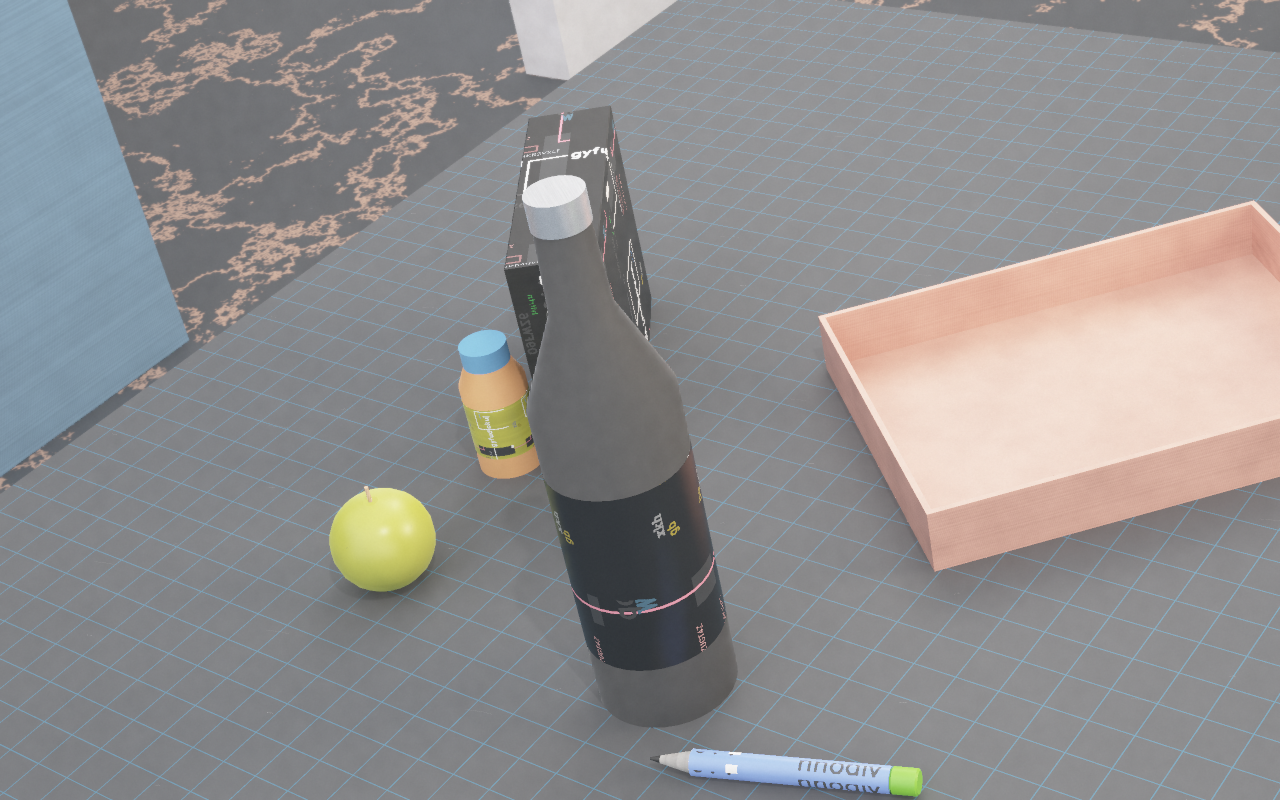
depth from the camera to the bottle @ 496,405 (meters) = 1.28
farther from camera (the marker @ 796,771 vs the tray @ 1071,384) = tray
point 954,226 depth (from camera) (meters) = 1.46
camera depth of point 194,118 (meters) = 3.90
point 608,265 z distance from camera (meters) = 1.26
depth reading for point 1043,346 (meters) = 1.32
